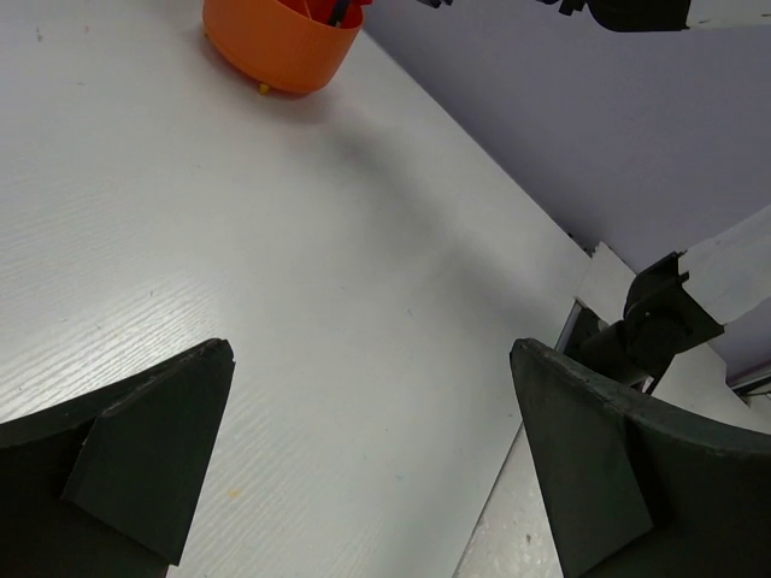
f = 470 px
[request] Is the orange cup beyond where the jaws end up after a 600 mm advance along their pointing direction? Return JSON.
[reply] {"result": false}
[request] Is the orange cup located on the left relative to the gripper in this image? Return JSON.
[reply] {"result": true}
